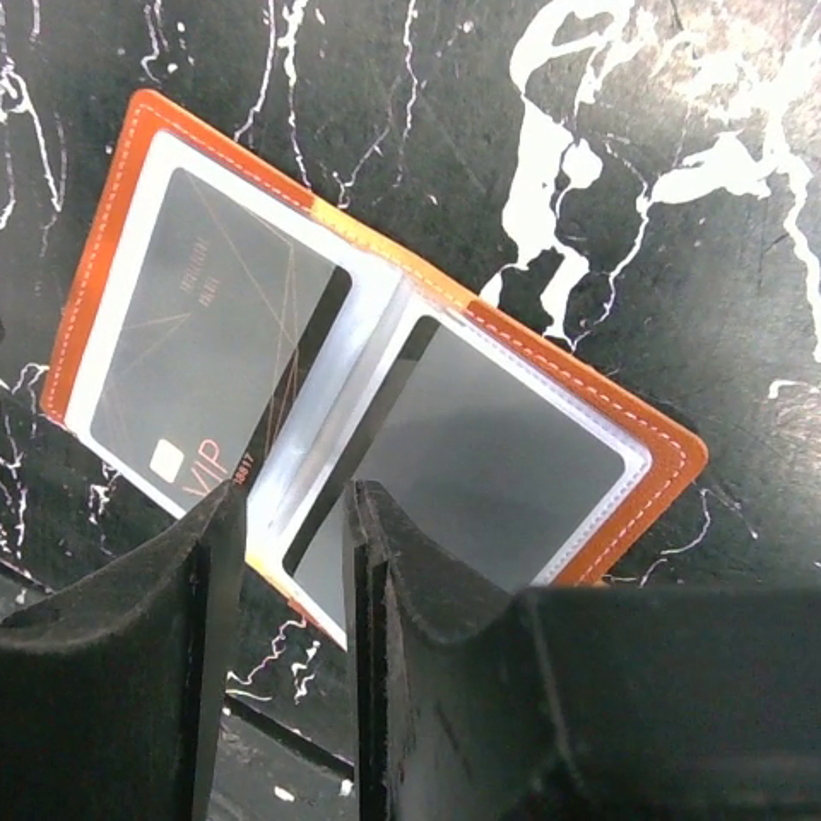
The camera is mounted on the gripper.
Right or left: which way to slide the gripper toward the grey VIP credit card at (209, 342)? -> left
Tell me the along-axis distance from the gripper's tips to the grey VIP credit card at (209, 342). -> 4.2cm
